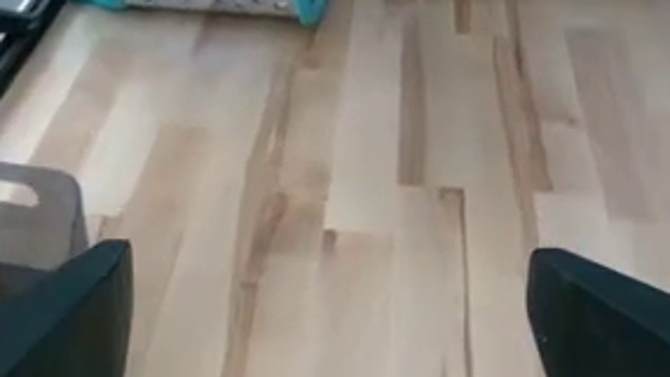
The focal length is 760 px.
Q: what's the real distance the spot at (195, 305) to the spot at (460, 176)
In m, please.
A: 0.197 m
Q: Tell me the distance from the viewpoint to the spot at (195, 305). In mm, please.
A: 444 mm
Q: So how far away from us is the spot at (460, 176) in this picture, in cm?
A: 52.0 cm
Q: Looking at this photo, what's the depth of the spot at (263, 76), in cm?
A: 60.2 cm
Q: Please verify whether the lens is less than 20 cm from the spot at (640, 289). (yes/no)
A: Yes
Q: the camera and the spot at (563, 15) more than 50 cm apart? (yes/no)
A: Yes
